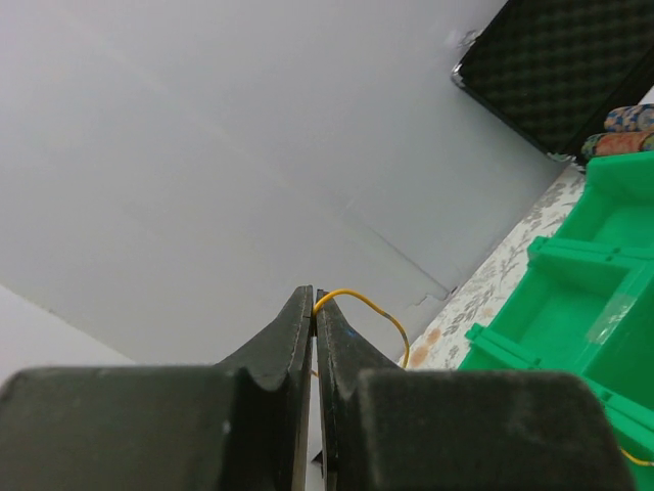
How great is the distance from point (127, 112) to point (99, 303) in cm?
30.2

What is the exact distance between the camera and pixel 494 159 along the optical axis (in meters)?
0.633

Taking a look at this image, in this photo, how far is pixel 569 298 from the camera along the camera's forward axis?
456 millimetres

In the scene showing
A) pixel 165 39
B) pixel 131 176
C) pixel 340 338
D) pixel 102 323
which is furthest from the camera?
pixel 102 323

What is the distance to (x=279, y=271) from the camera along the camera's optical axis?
0.652 metres

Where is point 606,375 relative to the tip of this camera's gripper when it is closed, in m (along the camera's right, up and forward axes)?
(0.224, -0.080, 0.157)

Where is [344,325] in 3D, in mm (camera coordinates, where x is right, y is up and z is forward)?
(7, -20, 103)

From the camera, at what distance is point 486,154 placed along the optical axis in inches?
24.84

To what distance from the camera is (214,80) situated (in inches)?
22.78

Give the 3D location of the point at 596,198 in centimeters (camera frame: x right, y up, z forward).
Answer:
(33.7, 6.1, 48.2)

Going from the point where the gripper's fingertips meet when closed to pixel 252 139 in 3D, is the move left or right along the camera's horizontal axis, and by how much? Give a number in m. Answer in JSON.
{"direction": "left", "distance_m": 0.098}

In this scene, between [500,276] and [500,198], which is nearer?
[500,276]

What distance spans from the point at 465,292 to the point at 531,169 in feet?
0.735

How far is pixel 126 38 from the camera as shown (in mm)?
555

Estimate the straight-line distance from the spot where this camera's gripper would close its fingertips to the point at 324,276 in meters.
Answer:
0.511

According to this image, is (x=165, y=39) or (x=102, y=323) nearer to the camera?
(x=165, y=39)

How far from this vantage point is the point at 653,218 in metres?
0.432

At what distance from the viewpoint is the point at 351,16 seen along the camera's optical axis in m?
0.573

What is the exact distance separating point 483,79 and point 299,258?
14.97 inches

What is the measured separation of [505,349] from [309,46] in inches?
18.80

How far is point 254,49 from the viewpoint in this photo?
0.574 meters

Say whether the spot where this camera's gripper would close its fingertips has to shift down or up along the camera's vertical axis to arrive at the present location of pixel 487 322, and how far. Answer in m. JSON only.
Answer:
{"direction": "down", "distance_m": 0.084}

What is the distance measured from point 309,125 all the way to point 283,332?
549mm

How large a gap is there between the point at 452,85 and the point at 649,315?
426 mm

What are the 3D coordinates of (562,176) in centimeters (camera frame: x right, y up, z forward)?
(37.8, 11.3, 61.7)

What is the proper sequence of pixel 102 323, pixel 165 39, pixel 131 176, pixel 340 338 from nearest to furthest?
1. pixel 340 338
2. pixel 165 39
3. pixel 131 176
4. pixel 102 323

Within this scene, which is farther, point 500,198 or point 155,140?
point 500,198
